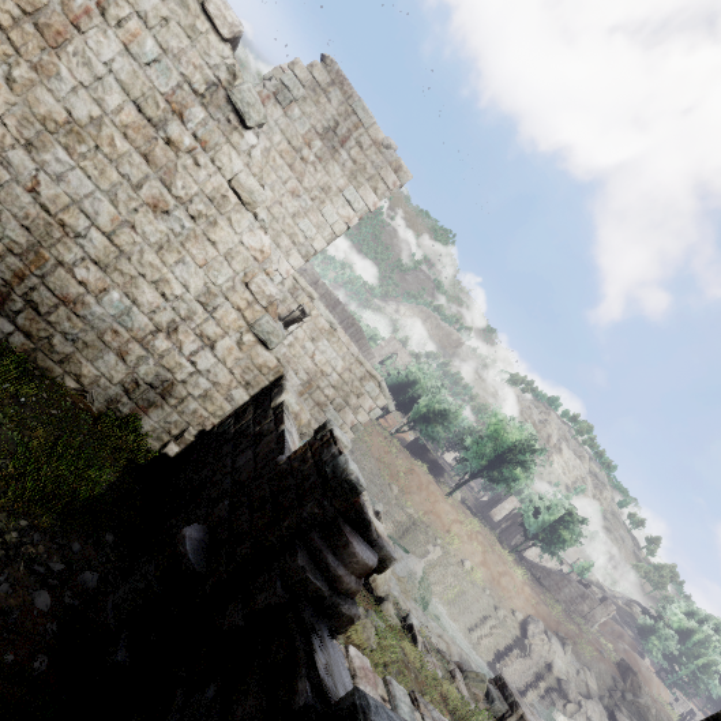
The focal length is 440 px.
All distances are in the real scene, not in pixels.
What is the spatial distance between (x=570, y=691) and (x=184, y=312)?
48962 mm

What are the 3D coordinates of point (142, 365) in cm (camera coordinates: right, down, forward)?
(-443, 11, 864)

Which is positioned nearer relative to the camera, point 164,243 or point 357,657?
point 357,657

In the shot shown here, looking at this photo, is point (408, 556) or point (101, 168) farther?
point (408, 556)

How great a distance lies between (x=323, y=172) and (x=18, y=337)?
353 inches

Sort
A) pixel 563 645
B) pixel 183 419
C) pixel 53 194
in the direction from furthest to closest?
pixel 563 645 → pixel 183 419 → pixel 53 194

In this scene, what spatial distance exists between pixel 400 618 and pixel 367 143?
1511 centimetres

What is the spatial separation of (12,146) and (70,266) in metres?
2.06

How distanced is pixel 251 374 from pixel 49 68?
6.27 meters

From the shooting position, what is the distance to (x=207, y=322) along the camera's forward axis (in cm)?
873

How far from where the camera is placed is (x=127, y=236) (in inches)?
308

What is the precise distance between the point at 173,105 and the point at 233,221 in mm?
2143

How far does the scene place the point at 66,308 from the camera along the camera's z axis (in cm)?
790

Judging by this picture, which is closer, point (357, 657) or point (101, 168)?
point (357, 657)

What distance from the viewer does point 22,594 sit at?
4.88 meters

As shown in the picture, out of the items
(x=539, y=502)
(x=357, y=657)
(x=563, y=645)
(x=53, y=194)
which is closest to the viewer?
(x=357, y=657)

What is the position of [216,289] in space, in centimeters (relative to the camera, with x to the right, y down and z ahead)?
(-290, -142, 859)

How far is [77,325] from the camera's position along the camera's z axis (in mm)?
8044

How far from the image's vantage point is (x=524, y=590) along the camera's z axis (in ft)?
155

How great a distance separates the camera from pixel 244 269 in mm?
8622

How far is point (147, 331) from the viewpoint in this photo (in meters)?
8.46

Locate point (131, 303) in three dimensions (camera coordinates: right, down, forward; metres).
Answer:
(-4.43, -1.11, 8.20)

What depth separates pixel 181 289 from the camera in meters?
8.39
